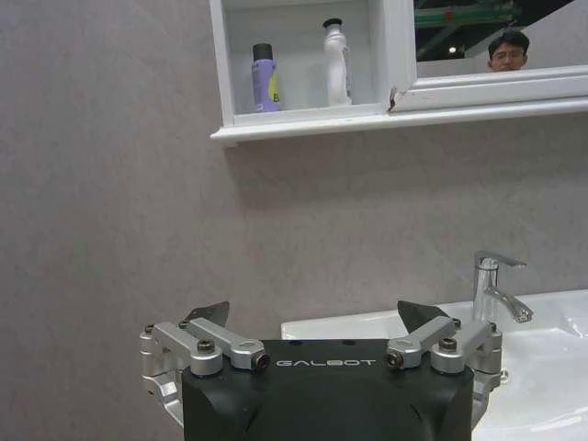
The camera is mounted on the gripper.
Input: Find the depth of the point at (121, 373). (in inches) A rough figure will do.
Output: about 29in
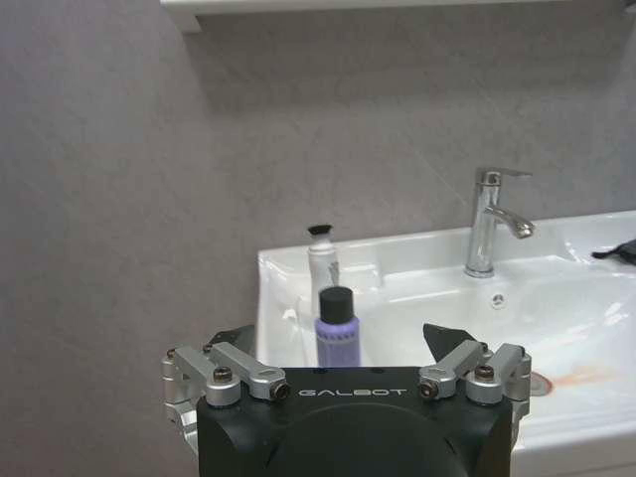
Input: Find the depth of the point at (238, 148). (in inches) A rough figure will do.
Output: about 26in
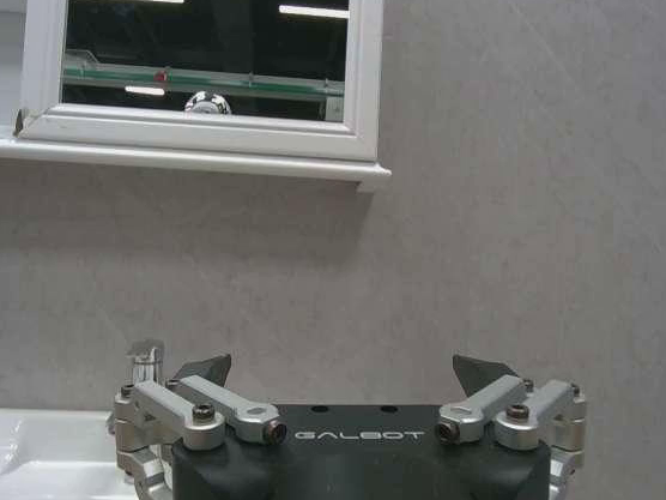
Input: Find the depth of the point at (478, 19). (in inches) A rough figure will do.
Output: about 30in
